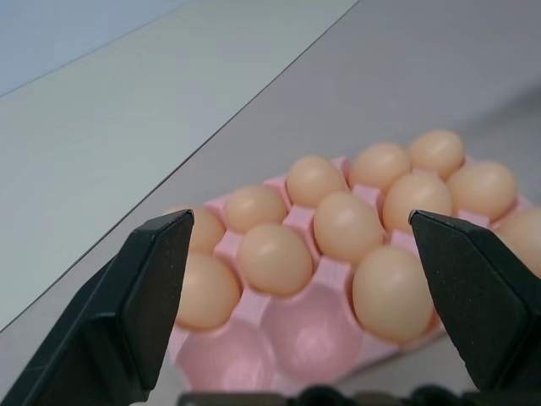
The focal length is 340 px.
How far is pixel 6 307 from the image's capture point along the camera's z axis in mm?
226

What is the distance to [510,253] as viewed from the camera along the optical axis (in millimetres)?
72

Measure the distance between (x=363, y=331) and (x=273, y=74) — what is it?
1.208ft

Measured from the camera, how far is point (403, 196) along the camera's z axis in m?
0.196

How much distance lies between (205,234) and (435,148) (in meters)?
0.169

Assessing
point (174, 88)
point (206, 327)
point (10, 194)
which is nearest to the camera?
point (206, 327)

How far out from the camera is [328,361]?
15.9 cm

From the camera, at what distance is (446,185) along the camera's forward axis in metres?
0.218

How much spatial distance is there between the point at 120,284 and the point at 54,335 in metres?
0.013

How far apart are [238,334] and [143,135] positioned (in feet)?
0.916

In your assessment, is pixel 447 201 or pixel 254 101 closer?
pixel 447 201

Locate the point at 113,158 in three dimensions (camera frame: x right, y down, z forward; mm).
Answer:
(-165, -48, 345)

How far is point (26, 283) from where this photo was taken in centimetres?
23.9

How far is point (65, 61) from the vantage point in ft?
1.868

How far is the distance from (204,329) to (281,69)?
0.371 meters

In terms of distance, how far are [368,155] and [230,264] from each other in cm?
12.0

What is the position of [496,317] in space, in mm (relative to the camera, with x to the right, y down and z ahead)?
(46, 23, 67)

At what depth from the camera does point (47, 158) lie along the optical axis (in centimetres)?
36.5

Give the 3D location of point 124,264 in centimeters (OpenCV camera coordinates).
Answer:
(-3.0, 1.2, 6.8)

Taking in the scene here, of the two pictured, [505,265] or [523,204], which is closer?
[505,265]

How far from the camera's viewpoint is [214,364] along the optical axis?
0.542 feet

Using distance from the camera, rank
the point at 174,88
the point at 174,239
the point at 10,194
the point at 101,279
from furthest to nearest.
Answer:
the point at 174,88 > the point at 10,194 > the point at 174,239 > the point at 101,279

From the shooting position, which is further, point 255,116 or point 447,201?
point 255,116
